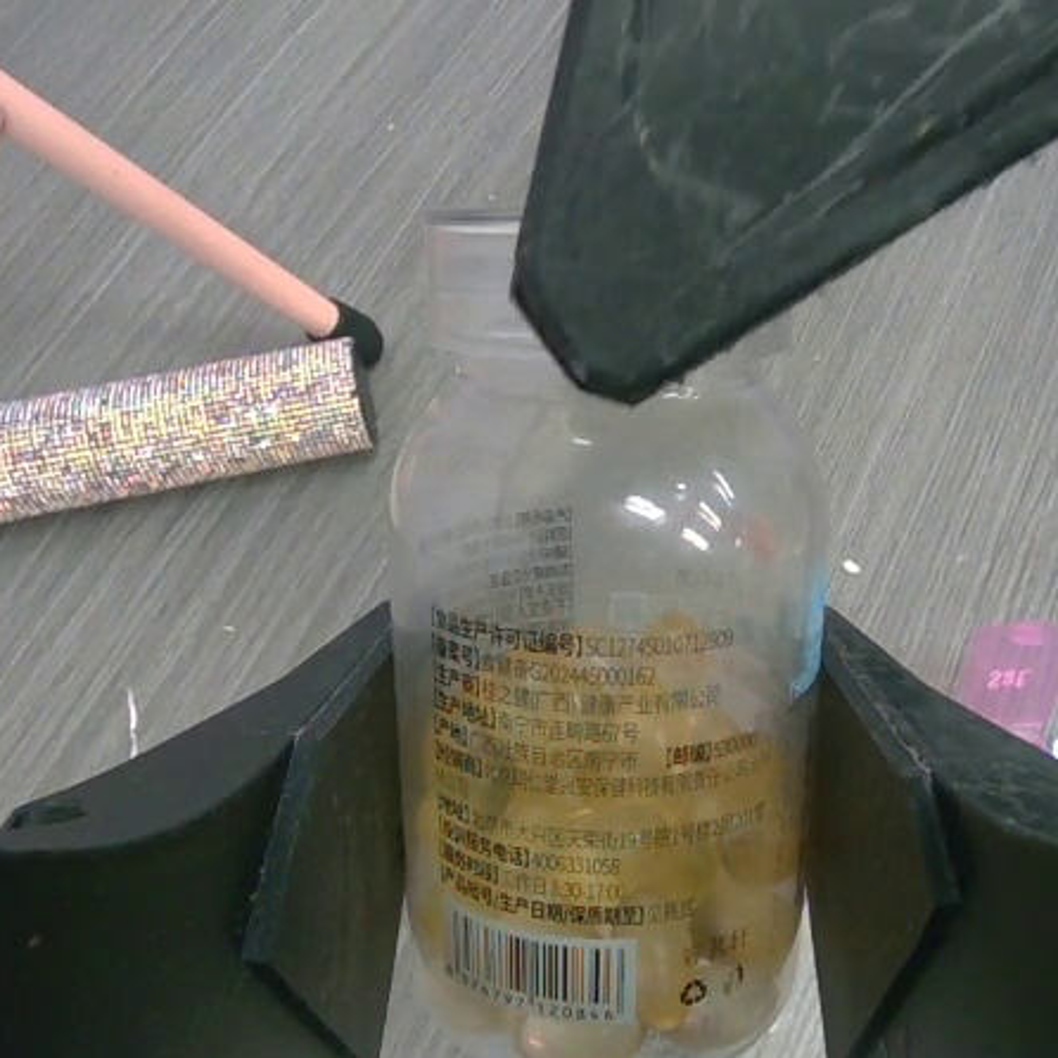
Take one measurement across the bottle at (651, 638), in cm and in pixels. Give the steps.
Physical size ≈ 4.5 cm
Edge pixels: (394, 638), (819, 638)
Apparent size = 819 − 394 = 425 px
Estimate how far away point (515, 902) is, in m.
0.10
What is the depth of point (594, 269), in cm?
6.7
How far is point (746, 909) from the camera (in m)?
0.11
